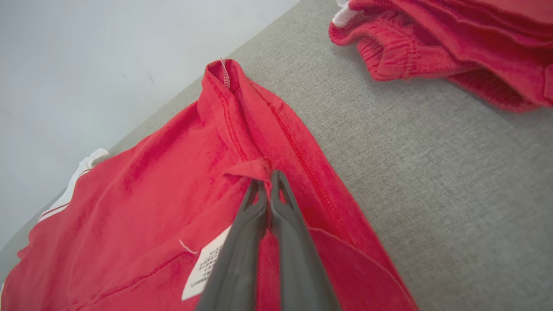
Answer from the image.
### Is the point at (128, 172) further back in the scene than the point at (173, 55)? Answer in JSON.
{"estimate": false}

### Is the point at (123, 164) further back in the scene than the point at (60, 77)? Answer in JSON.
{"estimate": false}

### Is the point at (106, 135) further back in the scene than the point at (487, 53)? Answer in JSON.
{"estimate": true}

### How far do you reckon the point at (128, 172) is from the point at (487, 53) in inches? Roughly is fine. Answer in JSON.
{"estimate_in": 12}

